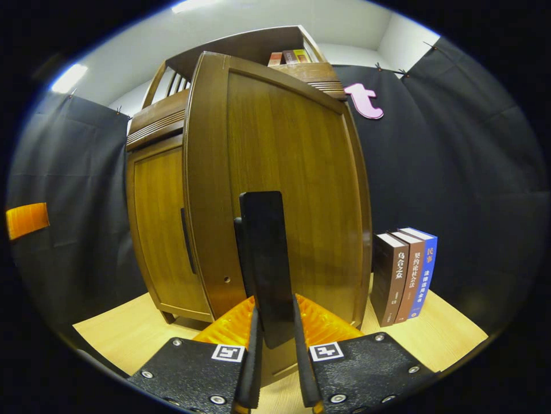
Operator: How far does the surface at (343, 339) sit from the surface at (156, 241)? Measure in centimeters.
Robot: 44.9
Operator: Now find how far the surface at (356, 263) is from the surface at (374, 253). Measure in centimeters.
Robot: 27.7
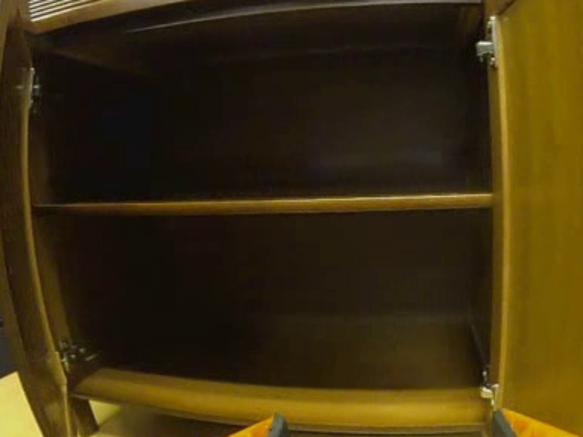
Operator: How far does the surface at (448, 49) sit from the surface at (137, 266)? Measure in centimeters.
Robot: 70.5
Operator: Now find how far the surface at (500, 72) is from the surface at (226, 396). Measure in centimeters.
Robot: 54.9
